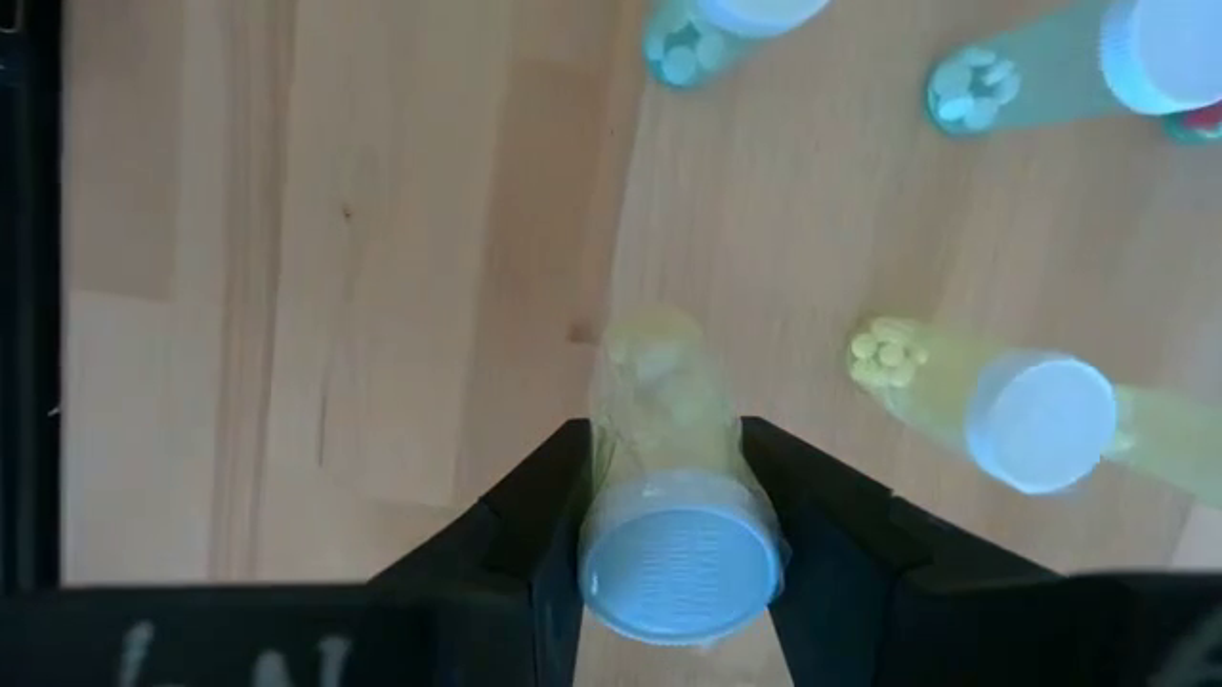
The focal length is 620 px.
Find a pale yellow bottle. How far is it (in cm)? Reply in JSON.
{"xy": [1016, 407], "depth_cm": 11.1}
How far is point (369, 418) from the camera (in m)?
0.31
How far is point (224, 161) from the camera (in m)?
0.28
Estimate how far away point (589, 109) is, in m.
0.29
